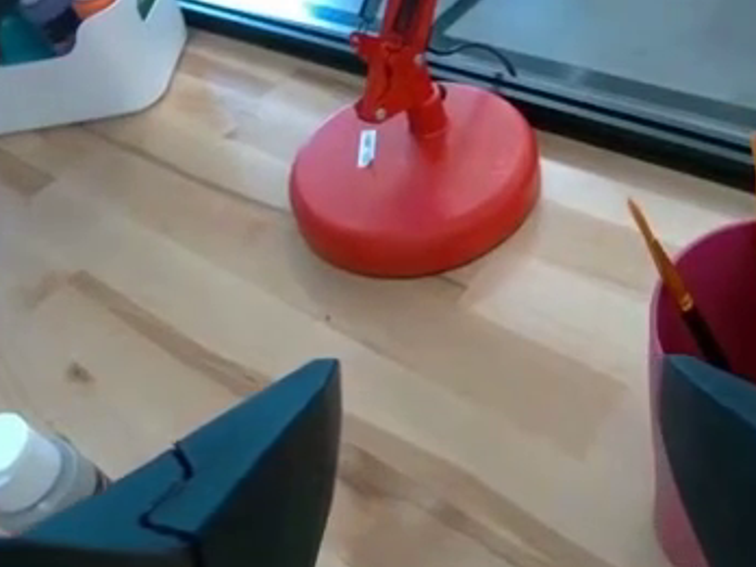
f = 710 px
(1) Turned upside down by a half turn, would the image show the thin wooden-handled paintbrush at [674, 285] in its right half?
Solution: no
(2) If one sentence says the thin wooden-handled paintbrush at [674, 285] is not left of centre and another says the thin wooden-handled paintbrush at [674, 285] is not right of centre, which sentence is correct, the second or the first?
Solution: the first
